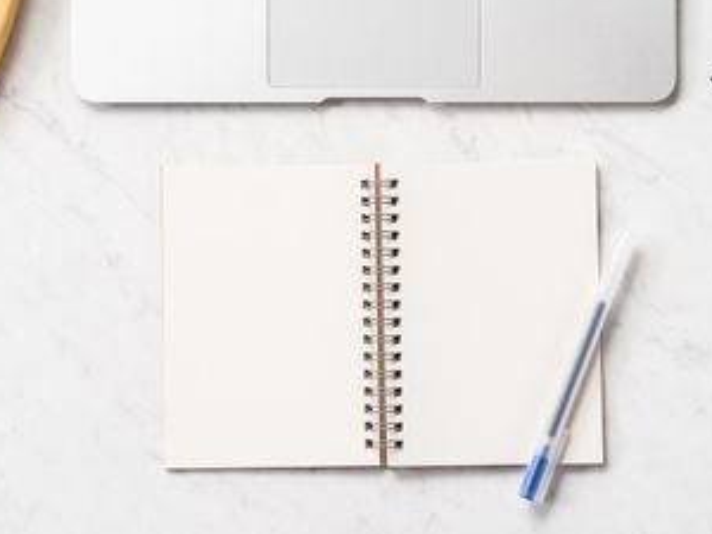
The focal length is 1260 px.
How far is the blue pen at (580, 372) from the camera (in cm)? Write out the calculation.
Opposite edges: (631, 242), (527, 504)
Real size parallel to the image plane ≈ 19.0 cm
Size in pixels = sqrt((631 - 527)^2 + (504 - 242)^2) = 282 px
Distance = focal length * real size / size in pixels = 1260 * 19.0 / 282 = 84.9 cm
